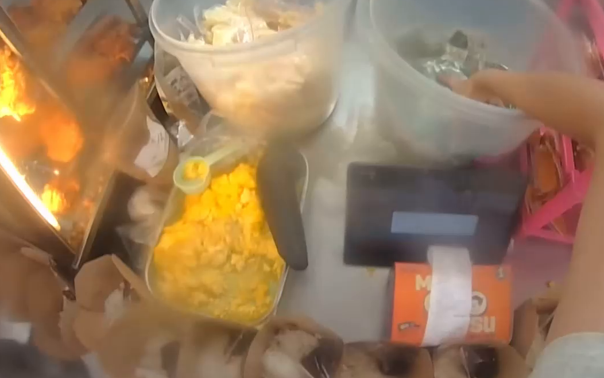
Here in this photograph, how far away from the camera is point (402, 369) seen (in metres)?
0.420

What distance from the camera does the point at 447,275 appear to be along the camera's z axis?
0.420m

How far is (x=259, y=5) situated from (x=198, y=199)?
1.204ft

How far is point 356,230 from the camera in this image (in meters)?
0.491

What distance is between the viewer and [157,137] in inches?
19.58

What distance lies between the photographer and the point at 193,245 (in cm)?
53.1

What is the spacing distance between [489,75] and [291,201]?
301 millimetres

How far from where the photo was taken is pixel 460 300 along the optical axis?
0.396m

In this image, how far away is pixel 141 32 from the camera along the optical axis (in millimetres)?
510

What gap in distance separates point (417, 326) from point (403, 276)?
72 mm

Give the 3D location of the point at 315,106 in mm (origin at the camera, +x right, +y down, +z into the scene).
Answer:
(23, -138, 586)

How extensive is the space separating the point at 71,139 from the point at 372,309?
0.507 metres

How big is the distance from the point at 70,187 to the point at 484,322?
610 mm

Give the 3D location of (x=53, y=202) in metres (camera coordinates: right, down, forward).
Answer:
(-0.340, 0.021, 0.397)

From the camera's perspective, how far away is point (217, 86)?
1.696 ft

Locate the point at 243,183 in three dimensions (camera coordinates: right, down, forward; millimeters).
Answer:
(-87, -9, 522)

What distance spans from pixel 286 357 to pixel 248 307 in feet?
0.319

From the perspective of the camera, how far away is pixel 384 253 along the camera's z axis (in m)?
0.495
